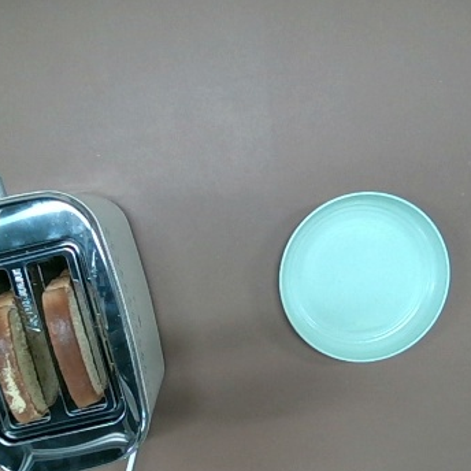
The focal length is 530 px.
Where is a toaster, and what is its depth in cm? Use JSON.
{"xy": [13, 244], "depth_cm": 44.1}
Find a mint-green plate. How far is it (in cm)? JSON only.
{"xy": [366, 262], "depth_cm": 62.5}
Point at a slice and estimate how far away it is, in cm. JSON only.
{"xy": [82, 371], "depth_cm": 41.7}
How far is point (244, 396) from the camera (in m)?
0.655
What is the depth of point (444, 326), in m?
0.643
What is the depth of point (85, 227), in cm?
44.1
